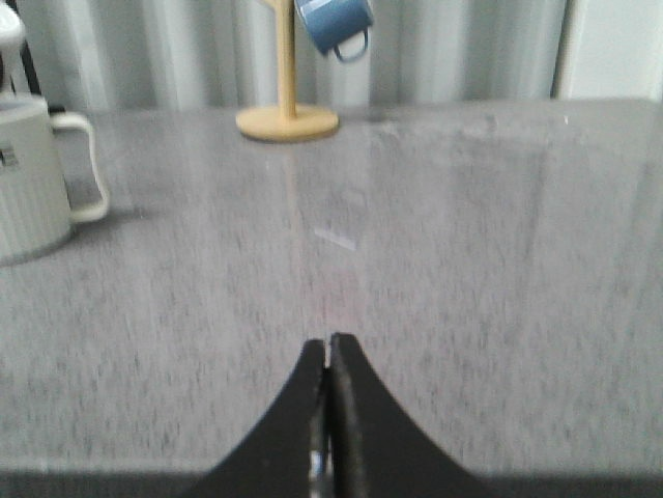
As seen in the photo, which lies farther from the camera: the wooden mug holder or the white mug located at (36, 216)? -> the wooden mug holder
